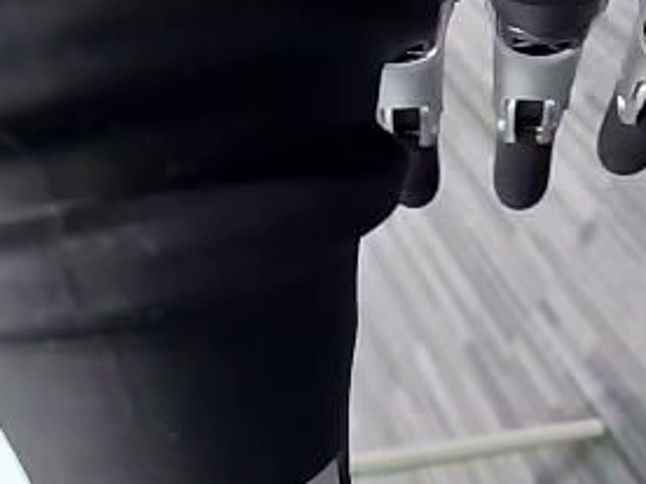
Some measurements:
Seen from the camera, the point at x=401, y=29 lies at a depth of 6.4cm.
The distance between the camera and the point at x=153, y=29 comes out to 5.2cm.
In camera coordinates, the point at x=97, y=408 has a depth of 6.2cm.
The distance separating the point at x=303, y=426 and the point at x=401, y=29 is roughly 3.6cm.
